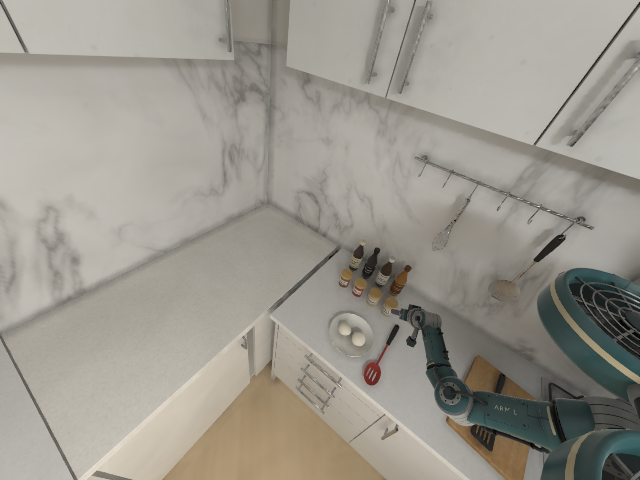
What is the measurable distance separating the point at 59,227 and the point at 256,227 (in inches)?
33.16

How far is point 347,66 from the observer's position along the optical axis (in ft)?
2.26

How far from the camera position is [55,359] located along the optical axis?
0.84 m

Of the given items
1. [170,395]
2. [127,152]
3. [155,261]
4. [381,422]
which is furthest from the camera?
[155,261]

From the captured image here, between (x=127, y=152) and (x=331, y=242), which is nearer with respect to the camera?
(x=127, y=152)

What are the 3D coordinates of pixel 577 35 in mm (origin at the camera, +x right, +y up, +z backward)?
(463, 368, -438)

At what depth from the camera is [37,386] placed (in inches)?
30.69

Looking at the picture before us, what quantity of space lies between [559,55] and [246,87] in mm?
1133

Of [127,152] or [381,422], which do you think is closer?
[127,152]

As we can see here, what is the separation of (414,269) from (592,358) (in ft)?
3.00

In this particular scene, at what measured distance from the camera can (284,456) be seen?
1435 mm

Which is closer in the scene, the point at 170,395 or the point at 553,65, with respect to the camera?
the point at 553,65

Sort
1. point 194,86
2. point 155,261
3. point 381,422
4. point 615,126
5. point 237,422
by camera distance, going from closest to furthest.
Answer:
point 615,126 → point 194,86 → point 381,422 → point 155,261 → point 237,422

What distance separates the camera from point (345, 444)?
1522 millimetres

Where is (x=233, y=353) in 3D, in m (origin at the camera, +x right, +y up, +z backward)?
(-0.408, -0.536, -1.150)

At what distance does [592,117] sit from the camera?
44.4 centimetres

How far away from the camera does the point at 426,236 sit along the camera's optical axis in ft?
3.77

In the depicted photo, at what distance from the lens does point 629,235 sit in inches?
29.63

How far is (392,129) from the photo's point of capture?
101.4cm

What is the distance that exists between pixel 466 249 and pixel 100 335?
4.961 feet

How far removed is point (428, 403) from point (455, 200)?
80.3cm

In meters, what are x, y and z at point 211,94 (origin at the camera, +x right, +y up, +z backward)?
(-0.466, 0.626, -1.047)

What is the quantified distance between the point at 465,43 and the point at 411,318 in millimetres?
744
